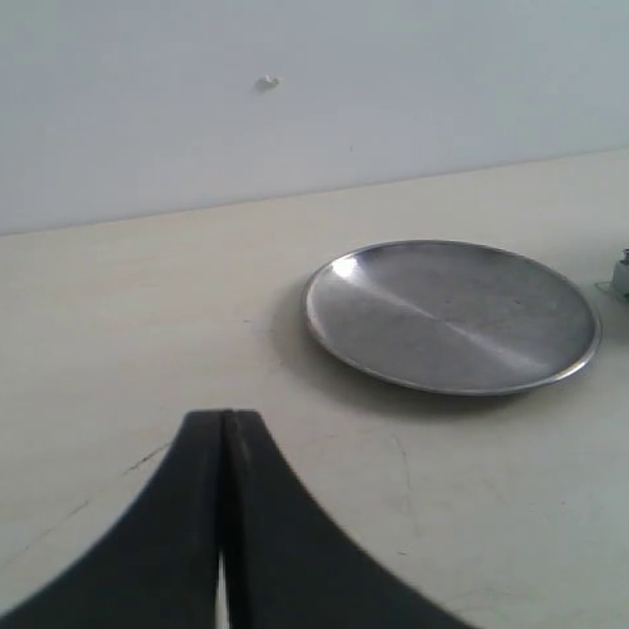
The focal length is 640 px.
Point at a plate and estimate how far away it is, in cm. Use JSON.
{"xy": [427, 315], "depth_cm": 48.0}
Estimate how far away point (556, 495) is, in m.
0.333
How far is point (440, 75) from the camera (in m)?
0.656
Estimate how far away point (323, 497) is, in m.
0.345
